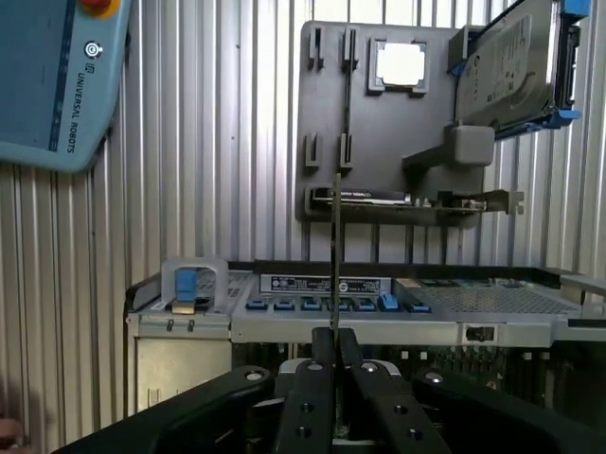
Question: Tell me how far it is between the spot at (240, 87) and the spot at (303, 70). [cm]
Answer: Going straight from the spot at (240, 87) to the spot at (303, 70) covers 7.1 cm.

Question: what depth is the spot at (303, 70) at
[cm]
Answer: The range from the camera to the spot at (303, 70) is 40.3 cm.

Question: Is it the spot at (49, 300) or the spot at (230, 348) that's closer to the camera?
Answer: Of the spot at (49, 300) and the spot at (230, 348), the camera is closer to the spot at (230, 348).

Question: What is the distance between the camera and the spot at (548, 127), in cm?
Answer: Seen from the camera, the spot at (548, 127) lies at a depth of 26.9 cm.

